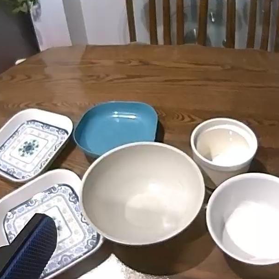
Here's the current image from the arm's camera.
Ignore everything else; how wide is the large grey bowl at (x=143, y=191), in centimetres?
13.7
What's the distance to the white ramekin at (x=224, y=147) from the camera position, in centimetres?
37.0
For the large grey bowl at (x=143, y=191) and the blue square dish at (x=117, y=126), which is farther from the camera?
blue square dish
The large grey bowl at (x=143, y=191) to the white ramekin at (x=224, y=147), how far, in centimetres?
11.9
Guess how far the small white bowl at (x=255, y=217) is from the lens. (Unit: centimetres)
32.2
